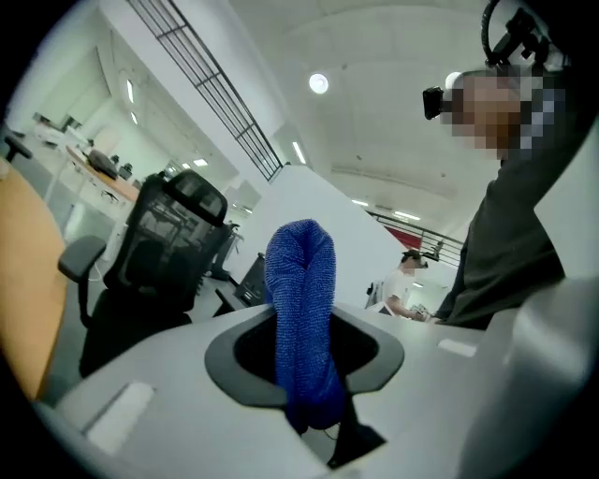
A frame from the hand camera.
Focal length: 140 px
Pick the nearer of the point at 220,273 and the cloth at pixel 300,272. the cloth at pixel 300,272
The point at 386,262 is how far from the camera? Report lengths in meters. 2.070 m
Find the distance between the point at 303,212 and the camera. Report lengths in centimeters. 307.0 cm
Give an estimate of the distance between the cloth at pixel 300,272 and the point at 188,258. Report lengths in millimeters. 772 mm
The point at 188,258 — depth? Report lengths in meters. 0.601 m
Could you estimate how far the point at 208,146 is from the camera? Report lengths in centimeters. 265.7 cm
